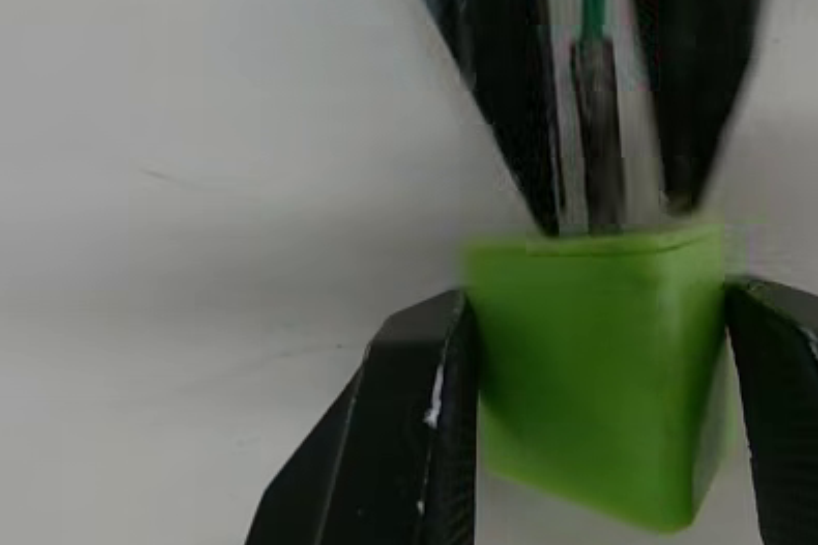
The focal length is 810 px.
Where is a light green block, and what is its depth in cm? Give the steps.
Pixel: (601, 328)
Edge pixels: (593, 238), (612, 515)
Size in the image = √((612 − 593)² + (515 − 238)²) = 278 px
True size ≈ 3.0 cm
Distance = focal length × true size / size in the image = 810 × 3.0 / 278 = 8.7 cm
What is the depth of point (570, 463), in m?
0.089
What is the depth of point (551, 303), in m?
0.087
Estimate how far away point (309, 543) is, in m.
0.060
